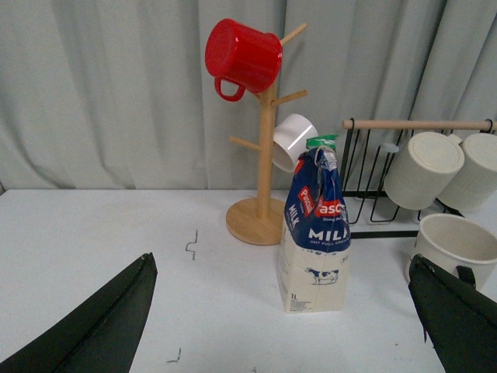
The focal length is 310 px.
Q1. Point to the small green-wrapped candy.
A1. Not in view.

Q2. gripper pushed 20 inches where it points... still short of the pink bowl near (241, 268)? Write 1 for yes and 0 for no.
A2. No pink bowl in view.

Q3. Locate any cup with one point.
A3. (457, 245)

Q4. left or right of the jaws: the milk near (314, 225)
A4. Right.

